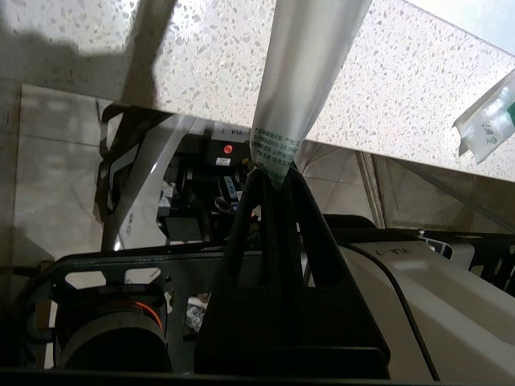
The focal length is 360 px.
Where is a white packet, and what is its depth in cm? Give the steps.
Position in the image: (496, 114)
Edges: (478, 99), (509, 135)
Size in pixels = sqrt((509 - 478)^2 + (135 - 99)^2) = 48 px
Real size ≈ 4.8 cm
Depth = focal length * real size / size in pixels = 360 * 4.8 / 48 = 36.0 cm
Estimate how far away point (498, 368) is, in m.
0.28
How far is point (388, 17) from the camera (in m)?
0.28
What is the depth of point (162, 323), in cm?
34.7
